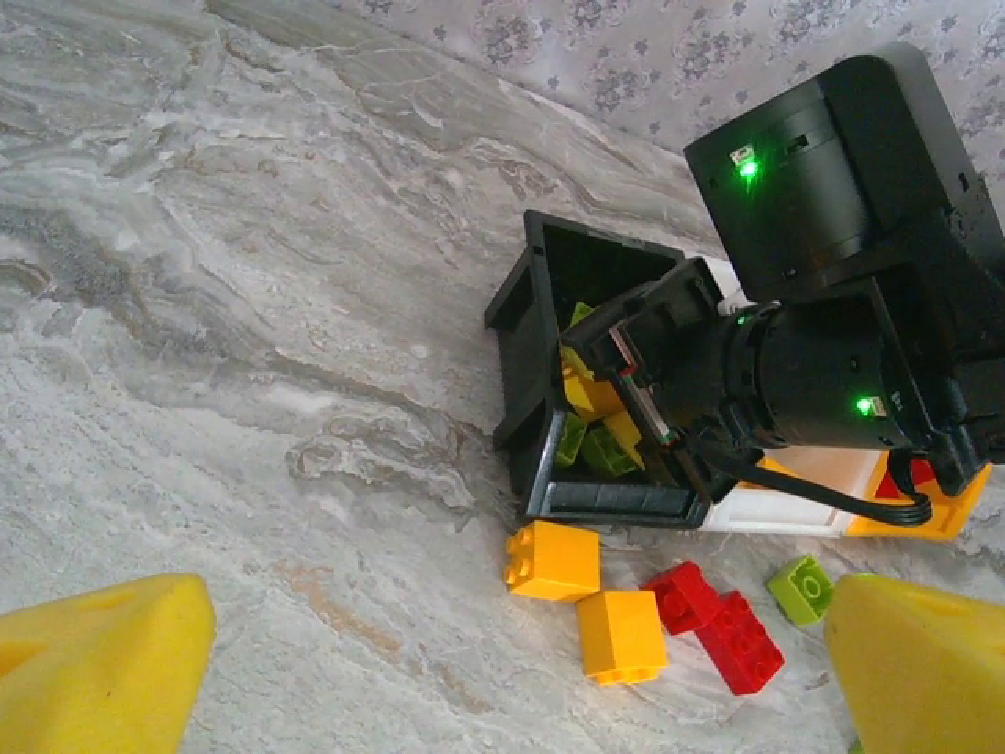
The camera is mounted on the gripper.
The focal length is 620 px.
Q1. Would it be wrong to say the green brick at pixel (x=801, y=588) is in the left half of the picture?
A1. Yes.

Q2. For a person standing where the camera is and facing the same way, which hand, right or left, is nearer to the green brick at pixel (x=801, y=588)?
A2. Right.

